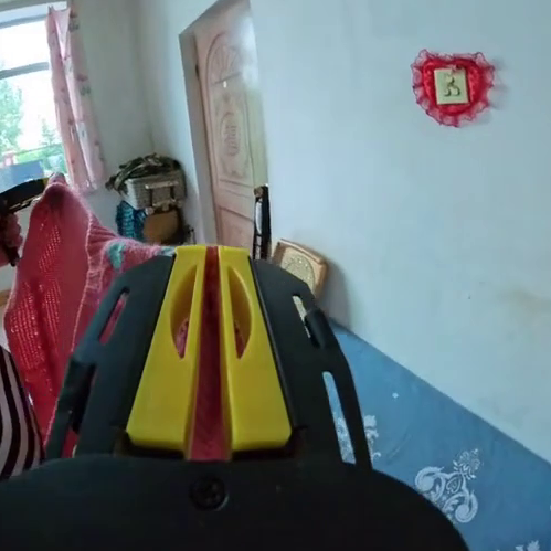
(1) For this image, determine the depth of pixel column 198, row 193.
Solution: Around 2.461 metres.
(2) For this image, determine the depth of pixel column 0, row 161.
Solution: Around 2.065 metres.
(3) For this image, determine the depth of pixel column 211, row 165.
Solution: Around 2.306 metres.
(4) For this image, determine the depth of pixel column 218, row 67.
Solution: Around 1.757 metres.
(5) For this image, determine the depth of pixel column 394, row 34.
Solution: Around 0.816 metres.
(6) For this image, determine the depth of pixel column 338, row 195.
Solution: Around 1.276 metres.
